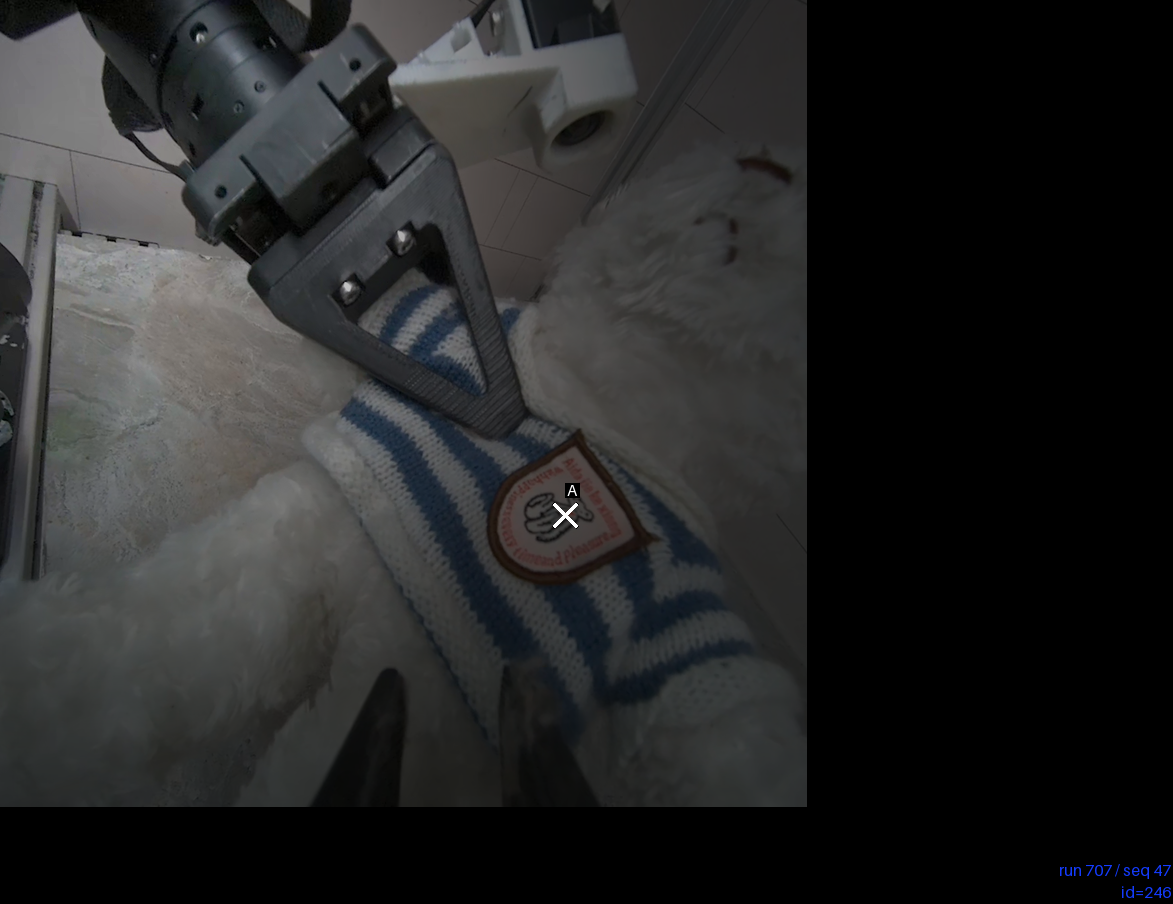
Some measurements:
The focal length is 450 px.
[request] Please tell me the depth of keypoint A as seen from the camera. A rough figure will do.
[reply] Depth: 12 cm.
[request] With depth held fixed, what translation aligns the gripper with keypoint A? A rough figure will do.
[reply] Roughly 3 cm to the right and 2 cm up.
